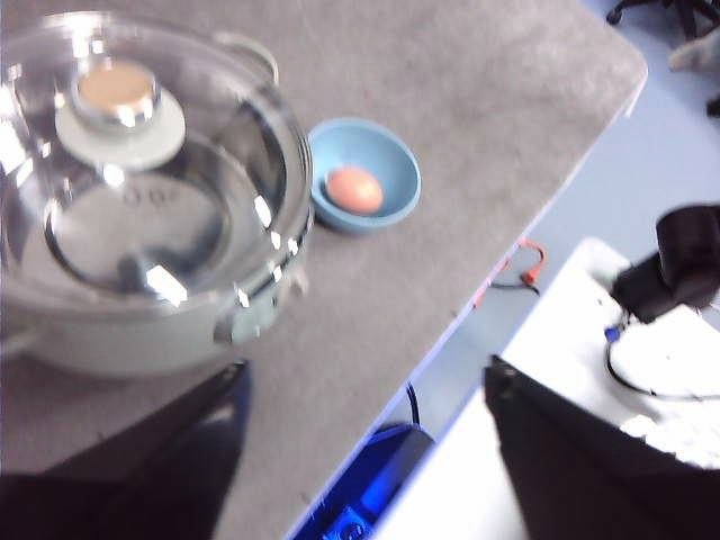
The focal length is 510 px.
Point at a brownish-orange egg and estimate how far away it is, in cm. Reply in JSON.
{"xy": [352, 188], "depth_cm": 48.9}
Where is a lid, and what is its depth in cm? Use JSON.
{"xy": [147, 190], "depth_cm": 42.4}
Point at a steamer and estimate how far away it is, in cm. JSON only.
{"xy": [136, 326], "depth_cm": 29.6}
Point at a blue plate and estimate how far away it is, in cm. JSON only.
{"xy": [401, 168], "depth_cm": 50.6}
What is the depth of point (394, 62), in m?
0.64
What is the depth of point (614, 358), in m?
0.53
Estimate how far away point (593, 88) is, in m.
0.71
